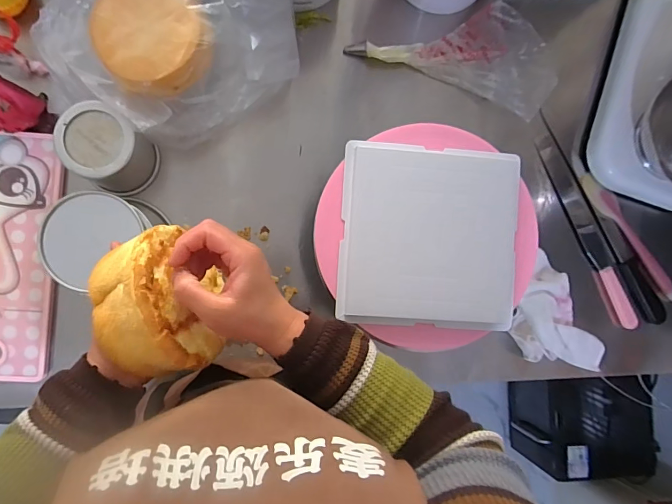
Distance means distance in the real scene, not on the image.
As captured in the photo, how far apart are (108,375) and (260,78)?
40.4 centimetres

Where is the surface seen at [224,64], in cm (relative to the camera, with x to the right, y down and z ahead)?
(-14.5, -24.0, 50.4)

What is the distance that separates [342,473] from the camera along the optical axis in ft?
0.88

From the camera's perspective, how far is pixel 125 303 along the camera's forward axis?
12.74 inches

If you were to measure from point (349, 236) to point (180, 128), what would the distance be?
26.7 centimetres

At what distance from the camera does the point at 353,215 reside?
0.52 meters

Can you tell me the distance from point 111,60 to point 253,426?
0.46 metres

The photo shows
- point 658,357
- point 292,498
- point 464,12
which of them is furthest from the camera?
point 658,357

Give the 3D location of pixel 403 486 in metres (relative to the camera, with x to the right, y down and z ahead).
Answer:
(0.044, 0.158, 0.274)

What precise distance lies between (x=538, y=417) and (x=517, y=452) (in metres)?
0.17

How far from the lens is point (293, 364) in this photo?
1.173 ft

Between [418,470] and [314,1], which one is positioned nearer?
[418,470]

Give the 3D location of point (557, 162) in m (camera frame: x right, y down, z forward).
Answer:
(0.415, -0.169, 0.805)

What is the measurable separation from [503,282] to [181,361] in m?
0.41

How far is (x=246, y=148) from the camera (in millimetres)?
701

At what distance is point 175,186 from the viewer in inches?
25.94

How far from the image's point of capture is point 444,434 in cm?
35.3

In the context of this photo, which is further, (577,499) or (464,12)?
(577,499)

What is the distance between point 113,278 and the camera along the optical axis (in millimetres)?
334

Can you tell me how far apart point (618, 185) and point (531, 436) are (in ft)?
2.87

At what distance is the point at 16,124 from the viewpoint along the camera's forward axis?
1.711 feet

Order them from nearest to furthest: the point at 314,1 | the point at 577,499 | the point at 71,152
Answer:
1. the point at 71,152
2. the point at 314,1
3. the point at 577,499
